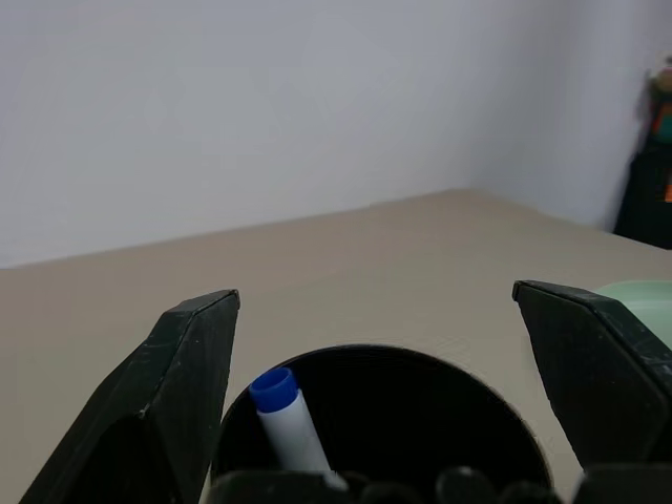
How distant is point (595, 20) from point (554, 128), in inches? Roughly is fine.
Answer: I'd say 8 inches.
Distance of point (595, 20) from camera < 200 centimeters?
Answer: yes
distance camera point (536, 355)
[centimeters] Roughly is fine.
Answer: Point (536, 355) sits about 9 centimeters away.
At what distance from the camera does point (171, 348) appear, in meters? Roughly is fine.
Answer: The depth is 0.07 meters.
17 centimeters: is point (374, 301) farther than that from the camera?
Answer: yes
